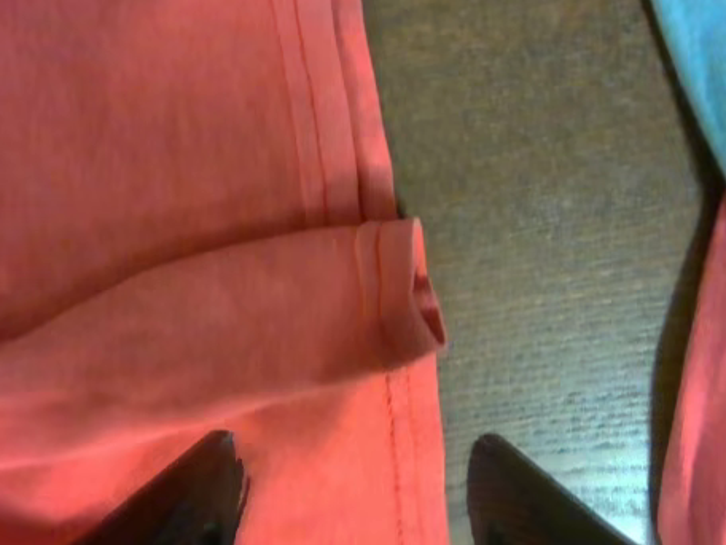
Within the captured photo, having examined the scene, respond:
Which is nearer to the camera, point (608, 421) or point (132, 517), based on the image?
point (132, 517)

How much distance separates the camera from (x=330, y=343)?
5.03 inches

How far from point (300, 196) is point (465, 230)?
45mm

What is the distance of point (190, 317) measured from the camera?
13.1 cm

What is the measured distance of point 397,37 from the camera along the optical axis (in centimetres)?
13.3

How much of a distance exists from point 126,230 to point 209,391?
52 mm

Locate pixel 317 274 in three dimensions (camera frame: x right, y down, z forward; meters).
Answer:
(-0.011, 0.001, 0.127)

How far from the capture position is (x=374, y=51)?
134 millimetres

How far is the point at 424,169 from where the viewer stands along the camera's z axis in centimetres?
13.6

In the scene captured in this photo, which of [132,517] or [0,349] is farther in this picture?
[0,349]

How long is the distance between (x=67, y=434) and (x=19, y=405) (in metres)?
0.015

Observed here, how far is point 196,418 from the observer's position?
0.133 meters

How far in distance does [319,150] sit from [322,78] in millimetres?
19

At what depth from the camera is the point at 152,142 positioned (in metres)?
0.142

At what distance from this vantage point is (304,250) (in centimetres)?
12.8

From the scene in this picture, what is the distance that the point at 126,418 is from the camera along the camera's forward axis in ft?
0.443

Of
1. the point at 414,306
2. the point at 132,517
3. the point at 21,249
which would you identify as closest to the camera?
the point at 132,517

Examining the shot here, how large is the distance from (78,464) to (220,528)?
84 millimetres

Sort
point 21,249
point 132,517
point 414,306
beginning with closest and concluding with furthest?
point 132,517 → point 414,306 → point 21,249

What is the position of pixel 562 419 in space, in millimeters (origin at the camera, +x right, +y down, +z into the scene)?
(53, 39, 138)

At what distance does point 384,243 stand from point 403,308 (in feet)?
0.054

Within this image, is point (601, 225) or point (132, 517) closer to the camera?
point (132, 517)

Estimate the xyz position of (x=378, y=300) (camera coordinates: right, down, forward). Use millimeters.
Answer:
(4, 7, 126)
